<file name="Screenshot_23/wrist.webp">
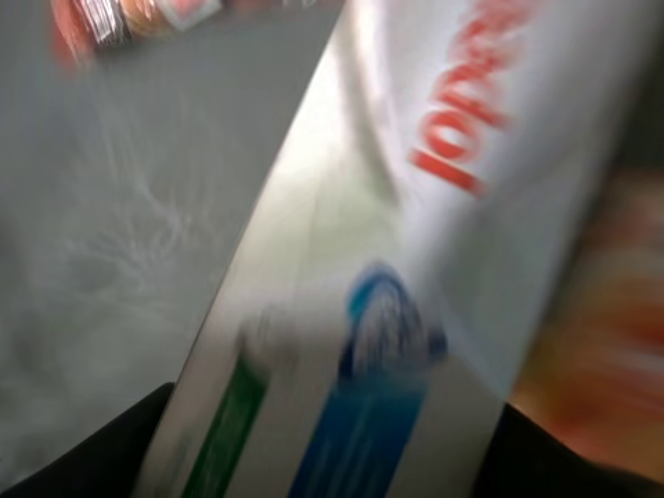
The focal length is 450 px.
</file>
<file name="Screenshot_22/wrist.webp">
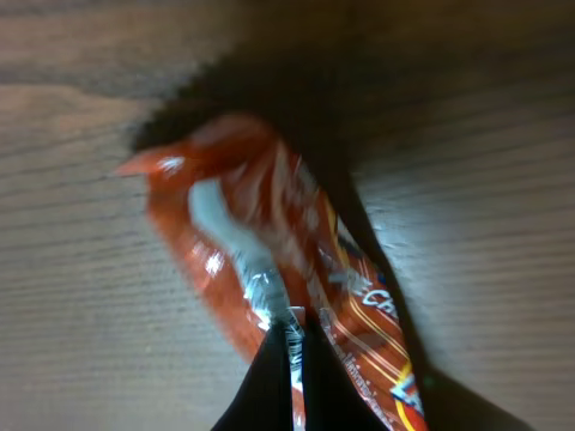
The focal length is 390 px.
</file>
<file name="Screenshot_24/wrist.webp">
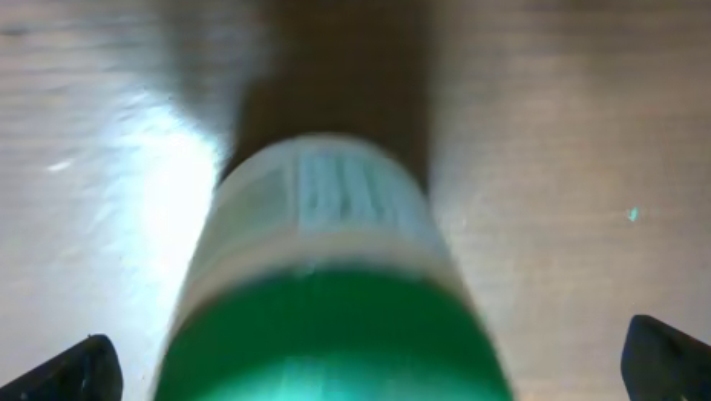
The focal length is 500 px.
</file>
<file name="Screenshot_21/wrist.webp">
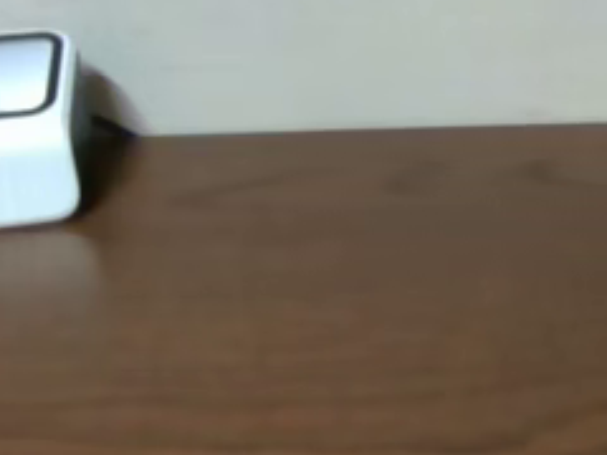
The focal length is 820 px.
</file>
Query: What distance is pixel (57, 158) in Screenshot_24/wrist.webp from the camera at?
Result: 13.6 centimeters
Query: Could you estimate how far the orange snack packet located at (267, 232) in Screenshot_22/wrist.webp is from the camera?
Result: 9.1 centimeters
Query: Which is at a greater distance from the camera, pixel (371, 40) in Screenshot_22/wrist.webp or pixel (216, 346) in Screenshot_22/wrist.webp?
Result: pixel (216, 346) in Screenshot_22/wrist.webp
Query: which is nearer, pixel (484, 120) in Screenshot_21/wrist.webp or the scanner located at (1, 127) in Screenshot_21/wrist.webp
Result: the scanner located at (1, 127) in Screenshot_21/wrist.webp
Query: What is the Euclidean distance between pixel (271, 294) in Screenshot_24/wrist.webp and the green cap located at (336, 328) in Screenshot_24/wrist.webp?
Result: 1.3 centimeters
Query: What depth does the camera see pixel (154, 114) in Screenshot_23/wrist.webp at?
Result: 11.6 centimeters
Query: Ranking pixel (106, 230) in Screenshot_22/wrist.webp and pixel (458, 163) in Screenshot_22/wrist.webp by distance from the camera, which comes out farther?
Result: pixel (106, 230) in Screenshot_22/wrist.webp
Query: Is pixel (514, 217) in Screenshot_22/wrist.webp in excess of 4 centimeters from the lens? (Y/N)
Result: Y
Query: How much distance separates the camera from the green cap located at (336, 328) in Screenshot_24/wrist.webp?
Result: 7.4 centimeters
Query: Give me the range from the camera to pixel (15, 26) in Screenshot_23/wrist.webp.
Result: 11.1 centimeters
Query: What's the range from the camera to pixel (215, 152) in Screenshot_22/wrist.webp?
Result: 9.2 centimeters
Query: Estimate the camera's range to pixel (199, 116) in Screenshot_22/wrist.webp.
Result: 9.5 centimeters
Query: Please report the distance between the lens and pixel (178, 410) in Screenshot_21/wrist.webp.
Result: 36.5 centimeters
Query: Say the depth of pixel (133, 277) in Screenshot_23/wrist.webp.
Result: 12.8 centimeters
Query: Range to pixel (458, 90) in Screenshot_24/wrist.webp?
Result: 13.8 centimeters
